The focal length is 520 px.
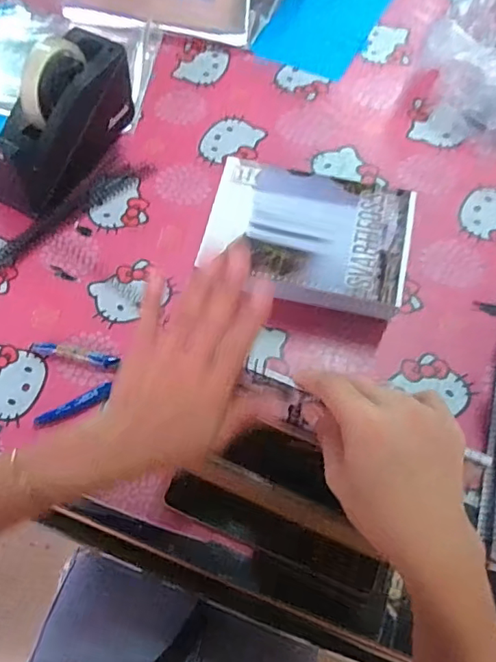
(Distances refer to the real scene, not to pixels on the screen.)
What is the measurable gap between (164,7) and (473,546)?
947 mm

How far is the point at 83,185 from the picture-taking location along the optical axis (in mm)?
639

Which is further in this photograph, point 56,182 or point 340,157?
point 340,157

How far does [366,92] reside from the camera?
0.767 meters

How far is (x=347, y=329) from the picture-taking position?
57.7 cm

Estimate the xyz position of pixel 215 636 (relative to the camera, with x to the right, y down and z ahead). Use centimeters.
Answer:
(-3.6, 34.6, 54.9)

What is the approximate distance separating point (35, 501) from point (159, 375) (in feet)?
0.428

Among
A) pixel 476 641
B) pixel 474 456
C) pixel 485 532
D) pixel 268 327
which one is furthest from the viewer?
pixel 268 327

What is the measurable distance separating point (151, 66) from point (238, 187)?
0.992 ft

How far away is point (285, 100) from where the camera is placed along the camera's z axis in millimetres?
751

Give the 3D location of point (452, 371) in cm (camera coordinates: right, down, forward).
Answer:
(20.2, 4.5, 56.2)

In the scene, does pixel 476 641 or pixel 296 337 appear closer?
pixel 476 641

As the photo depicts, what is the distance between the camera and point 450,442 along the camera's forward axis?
1.103ft

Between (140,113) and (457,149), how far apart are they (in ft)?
1.308

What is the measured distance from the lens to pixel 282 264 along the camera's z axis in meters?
0.544

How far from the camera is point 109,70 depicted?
625 millimetres

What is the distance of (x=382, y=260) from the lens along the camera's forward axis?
21.92 inches

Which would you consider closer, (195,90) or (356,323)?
(356,323)

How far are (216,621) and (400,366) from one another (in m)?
0.347

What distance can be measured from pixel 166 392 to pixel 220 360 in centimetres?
4.3

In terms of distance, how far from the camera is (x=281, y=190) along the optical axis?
1.956 ft

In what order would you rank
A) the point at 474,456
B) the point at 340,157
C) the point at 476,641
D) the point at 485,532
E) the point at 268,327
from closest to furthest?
the point at 476,641
the point at 474,456
the point at 485,532
the point at 268,327
the point at 340,157

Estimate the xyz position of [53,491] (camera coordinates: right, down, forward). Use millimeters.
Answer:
(-142, 117, 353)
